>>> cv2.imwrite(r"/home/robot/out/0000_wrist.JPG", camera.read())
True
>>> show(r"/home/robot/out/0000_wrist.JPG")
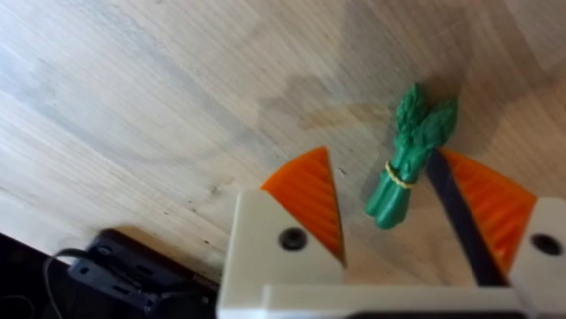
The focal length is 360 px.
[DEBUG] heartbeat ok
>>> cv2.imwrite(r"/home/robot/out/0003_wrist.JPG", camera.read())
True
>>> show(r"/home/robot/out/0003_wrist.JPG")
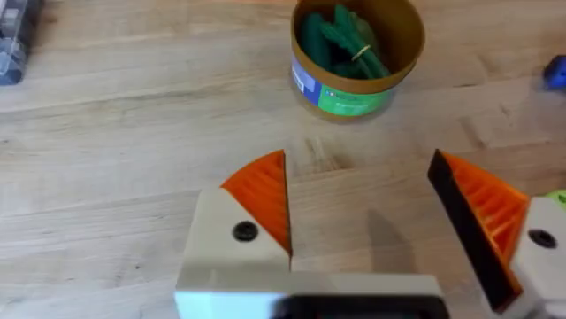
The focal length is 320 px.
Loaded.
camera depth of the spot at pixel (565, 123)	30.1 cm.
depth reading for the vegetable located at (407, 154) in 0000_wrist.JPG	21.0 cm.
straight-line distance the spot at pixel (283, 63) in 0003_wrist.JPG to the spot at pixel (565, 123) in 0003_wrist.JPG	27.0 cm.
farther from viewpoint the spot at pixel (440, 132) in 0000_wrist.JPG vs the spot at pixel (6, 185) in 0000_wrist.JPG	The spot at pixel (6, 185) in 0000_wrist.JPG.
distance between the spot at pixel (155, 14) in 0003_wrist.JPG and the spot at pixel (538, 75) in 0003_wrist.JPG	39.1 cm.
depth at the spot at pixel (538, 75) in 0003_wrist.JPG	32.4 cm.
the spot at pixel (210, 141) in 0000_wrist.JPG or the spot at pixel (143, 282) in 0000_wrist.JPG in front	The spot at pixel (210, 141) in 0000_wrist.JPG.
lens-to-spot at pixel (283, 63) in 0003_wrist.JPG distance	31.7 cm.
